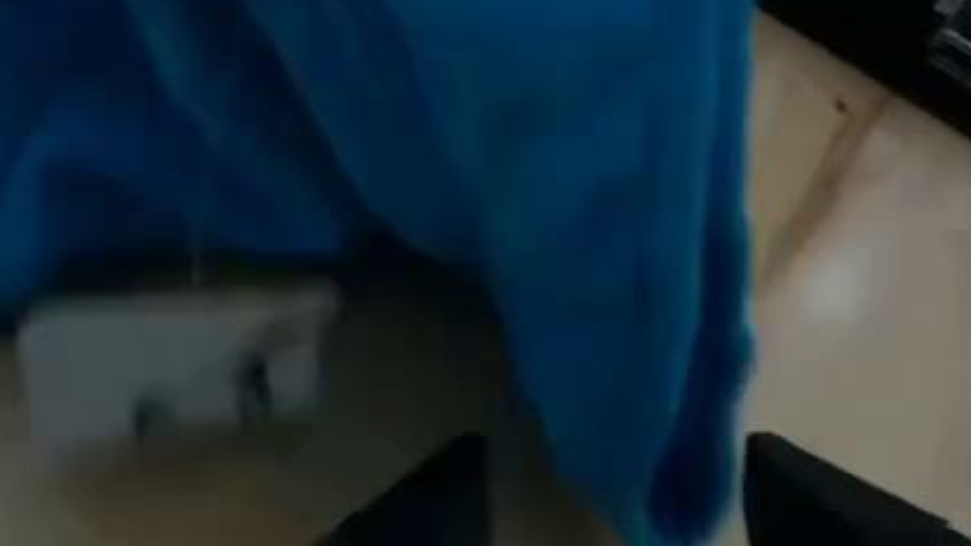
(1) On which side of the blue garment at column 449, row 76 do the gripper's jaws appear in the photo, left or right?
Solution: right
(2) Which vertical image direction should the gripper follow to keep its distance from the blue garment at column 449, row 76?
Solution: down
